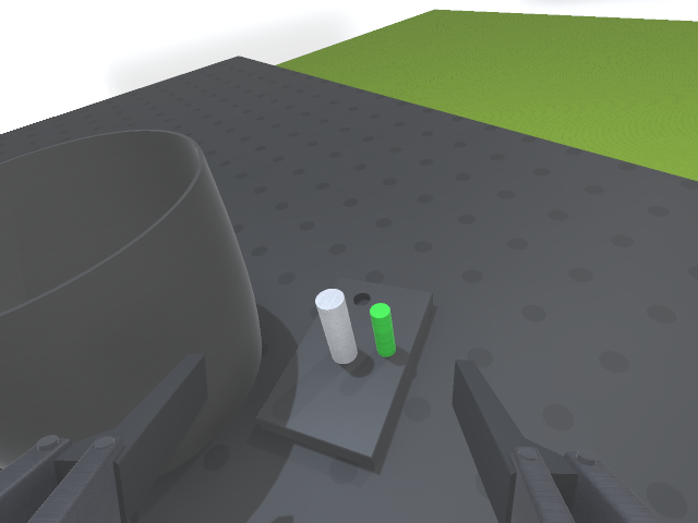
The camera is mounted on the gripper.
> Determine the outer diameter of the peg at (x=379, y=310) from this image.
1 cm
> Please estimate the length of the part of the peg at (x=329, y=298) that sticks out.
5 cm
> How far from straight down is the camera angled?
51 deg
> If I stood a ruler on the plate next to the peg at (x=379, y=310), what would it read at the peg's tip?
3 cm
